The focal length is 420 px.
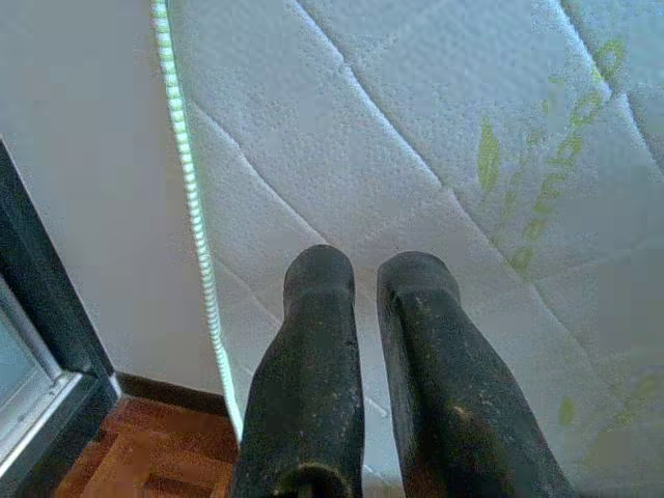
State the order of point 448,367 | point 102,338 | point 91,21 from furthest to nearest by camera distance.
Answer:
point 102,338 > point 91,21 > point 448,367

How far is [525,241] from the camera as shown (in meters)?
0.314

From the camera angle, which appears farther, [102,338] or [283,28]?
[102,338]

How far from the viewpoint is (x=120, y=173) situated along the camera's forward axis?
0.528 metres

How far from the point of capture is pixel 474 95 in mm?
256

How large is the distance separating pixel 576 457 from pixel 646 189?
355mm

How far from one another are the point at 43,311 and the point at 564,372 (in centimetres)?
78.3

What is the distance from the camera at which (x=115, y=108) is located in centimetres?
46.7

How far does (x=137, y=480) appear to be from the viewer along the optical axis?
30.23 inches

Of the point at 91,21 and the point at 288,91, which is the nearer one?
the point at 288,91

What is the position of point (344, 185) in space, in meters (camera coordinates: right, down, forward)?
(0.009, -0.048, 0.315)

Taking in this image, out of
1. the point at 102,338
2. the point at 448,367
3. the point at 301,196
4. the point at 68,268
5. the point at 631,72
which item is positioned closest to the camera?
the point at 448,367

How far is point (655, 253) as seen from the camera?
30.0cm

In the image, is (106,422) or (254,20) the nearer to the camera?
(254,20)

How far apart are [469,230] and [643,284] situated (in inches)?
5.57

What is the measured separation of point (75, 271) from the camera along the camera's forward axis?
2.249 ft

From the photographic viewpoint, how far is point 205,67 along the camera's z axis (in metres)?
0.283

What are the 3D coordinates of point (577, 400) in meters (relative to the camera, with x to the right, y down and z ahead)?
(0.247, 0.153, 0.418)

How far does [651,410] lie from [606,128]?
31.2 cm

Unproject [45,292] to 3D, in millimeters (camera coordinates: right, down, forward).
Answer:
(-469, 70, 683)

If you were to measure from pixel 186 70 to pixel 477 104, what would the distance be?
0.643 feet

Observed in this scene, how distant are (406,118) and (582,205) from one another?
137 millimetres

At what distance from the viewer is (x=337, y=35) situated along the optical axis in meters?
0.252
